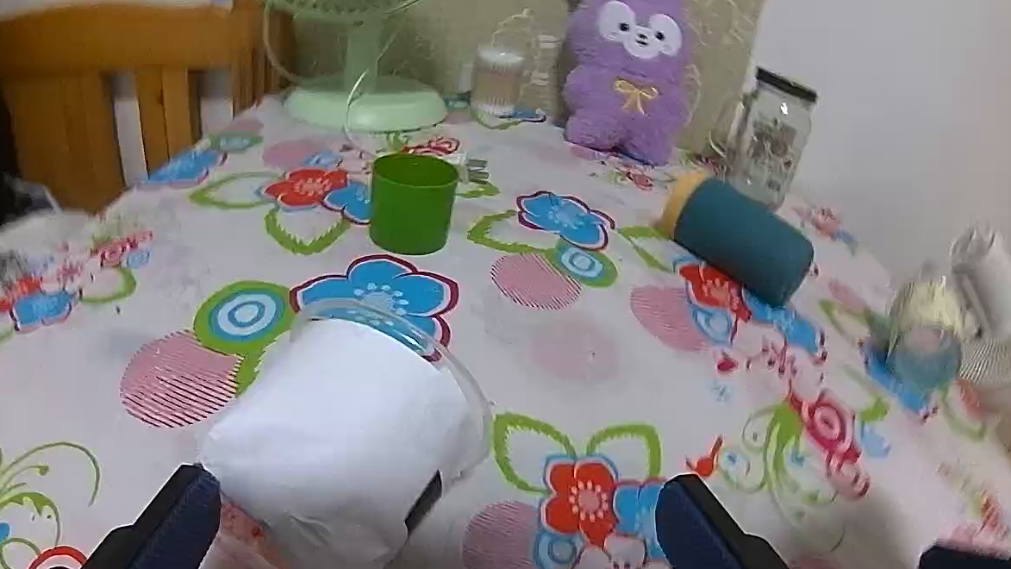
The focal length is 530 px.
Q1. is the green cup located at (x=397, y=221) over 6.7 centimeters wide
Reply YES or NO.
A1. NO

